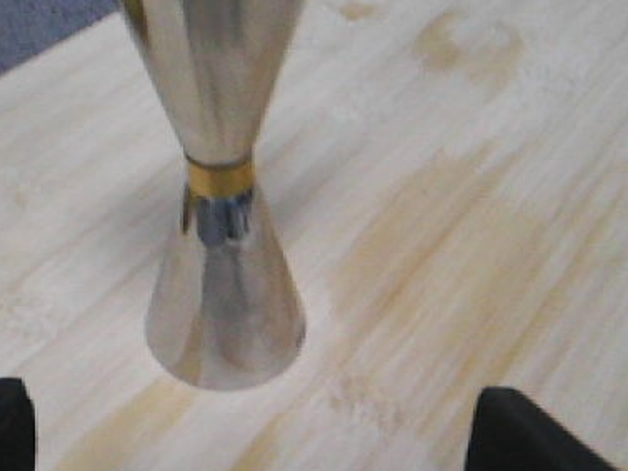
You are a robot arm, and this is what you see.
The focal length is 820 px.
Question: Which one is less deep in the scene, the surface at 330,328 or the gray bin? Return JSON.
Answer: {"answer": null}

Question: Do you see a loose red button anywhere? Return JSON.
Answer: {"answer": false}

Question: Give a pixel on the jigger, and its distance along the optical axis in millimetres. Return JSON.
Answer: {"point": [207, 92], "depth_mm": 144}

